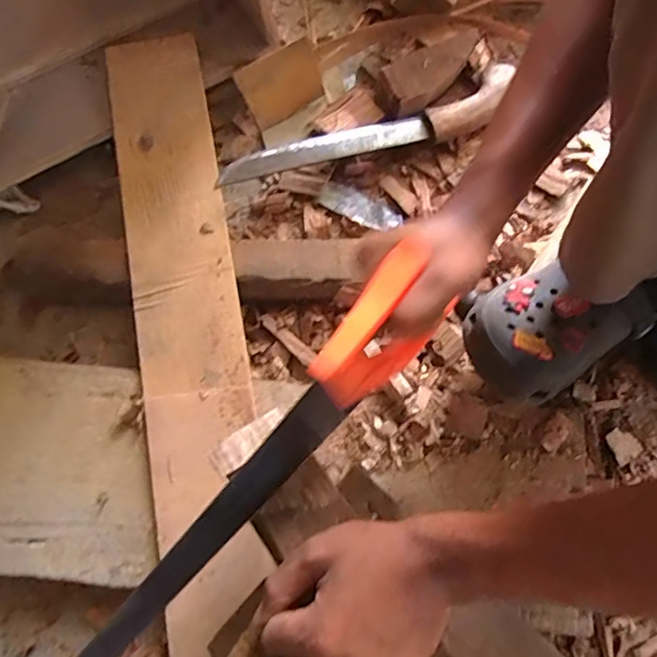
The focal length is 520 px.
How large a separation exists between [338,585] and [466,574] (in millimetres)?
74

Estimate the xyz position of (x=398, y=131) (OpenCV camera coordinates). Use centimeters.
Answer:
(8.1, -22.4, 58.7)

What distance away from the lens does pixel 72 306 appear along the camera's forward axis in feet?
1.873

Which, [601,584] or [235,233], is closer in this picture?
[601,584]

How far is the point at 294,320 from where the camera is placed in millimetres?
532

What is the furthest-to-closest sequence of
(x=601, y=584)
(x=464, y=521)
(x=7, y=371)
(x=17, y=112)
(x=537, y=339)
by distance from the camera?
1. (x=17, y=112)
2. (x=7, y=371)
3. (x=537, y=339)
4. (x=464, y=521)
5. (x=601, y=584)

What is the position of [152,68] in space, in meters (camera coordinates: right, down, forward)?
(-0.192, -0.286, 0.584)

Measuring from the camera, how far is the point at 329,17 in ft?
2.138

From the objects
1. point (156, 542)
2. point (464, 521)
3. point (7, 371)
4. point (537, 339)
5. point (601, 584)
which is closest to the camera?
point (601, 584)

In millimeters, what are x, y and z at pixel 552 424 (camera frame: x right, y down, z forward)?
(206, 87, 468)

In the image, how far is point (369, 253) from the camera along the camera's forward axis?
34.4cm

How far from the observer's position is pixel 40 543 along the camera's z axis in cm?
47.4

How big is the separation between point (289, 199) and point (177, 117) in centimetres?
14.6

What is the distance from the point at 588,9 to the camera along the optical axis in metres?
0.325

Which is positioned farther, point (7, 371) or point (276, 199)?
point (276, 199)

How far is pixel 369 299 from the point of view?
325 millimetres

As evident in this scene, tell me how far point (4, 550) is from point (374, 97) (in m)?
0.588

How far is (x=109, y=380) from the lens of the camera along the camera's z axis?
0.508m

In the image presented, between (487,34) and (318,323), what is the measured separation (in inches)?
16.17

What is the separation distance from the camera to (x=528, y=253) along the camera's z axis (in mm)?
540

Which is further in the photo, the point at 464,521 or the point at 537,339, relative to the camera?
the point at 537,339

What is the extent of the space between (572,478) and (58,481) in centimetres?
46.3

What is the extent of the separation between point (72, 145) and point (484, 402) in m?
0.505
